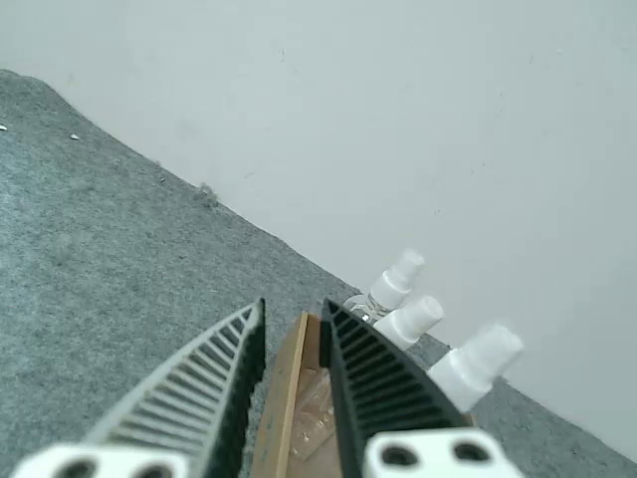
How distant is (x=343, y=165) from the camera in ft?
1.692

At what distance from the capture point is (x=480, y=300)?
0.527 m

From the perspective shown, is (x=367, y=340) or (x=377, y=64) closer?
(x=367, y=340)

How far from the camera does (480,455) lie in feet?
0.237

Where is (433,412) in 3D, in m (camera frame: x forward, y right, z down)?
(0.085, 0.023, 0.033)

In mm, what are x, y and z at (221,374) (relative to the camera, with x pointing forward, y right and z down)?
(96, -19, 29)

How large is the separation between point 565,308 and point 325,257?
0.904 feet

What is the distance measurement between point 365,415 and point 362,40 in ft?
1.387

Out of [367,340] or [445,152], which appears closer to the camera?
[367,340]

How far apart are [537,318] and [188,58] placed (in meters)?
0.488

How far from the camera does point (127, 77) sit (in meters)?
0.520

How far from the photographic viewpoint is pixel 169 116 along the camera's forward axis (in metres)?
0.542

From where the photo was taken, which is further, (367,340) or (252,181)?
(252,181)

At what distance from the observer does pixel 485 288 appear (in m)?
0.517

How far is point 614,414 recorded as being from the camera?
54.5 centimetres

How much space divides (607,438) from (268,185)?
52.9 cm

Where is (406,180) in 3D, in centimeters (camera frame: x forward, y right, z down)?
(50.0, 10.7, -6.2)

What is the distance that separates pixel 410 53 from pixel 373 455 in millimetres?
429

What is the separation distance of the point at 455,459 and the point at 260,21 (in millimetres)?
475

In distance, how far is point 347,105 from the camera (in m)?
0.479

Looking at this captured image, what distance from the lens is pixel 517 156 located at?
44.5 centimetres
